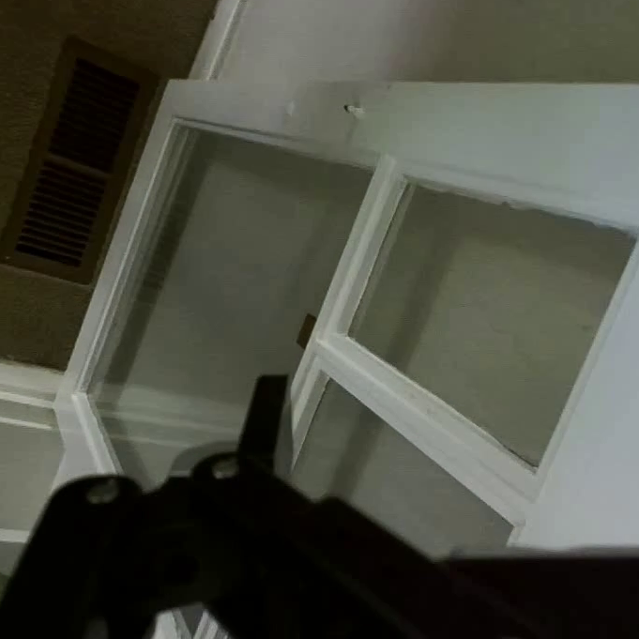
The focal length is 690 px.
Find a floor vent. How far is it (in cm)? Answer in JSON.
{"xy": [77, 160], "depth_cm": 102.1}
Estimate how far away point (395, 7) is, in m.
0.651
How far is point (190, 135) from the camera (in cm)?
92.0
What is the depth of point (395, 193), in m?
0.439
